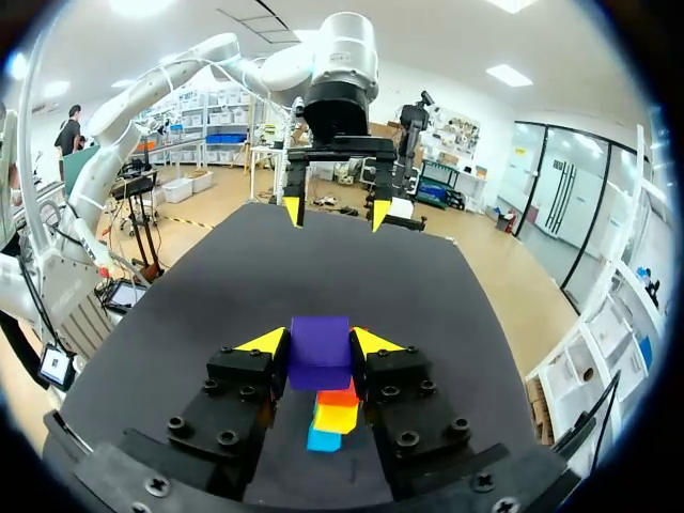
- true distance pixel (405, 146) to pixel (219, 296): 239 cm
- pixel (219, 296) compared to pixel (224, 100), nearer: Pixel (219, 296)
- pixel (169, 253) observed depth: 154 cm
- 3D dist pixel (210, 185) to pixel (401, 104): 358 cm
